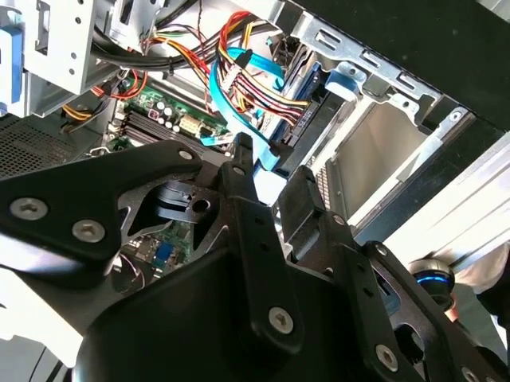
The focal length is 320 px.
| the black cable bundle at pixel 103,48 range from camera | 23 cm |
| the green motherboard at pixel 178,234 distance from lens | 46 cm |
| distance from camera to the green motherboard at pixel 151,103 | 35 cm |
